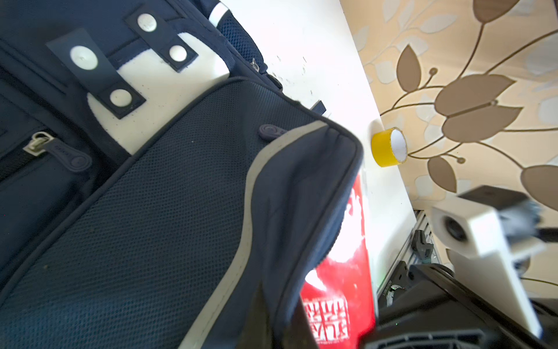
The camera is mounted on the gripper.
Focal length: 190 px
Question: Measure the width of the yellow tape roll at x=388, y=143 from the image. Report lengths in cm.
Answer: 9.3

